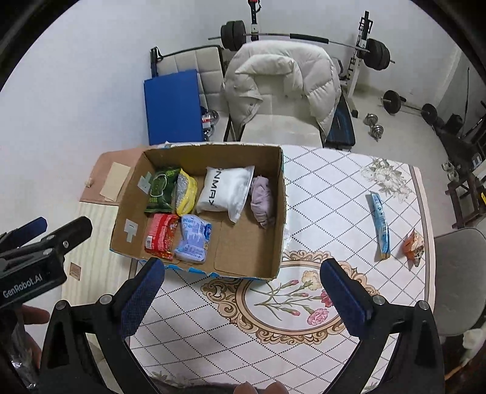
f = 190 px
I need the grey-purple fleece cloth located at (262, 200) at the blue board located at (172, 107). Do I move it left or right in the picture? Left
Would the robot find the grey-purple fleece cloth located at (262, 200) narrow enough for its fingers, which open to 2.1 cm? No
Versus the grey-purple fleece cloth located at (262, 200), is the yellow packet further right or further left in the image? Left
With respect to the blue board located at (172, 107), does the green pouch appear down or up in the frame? Down
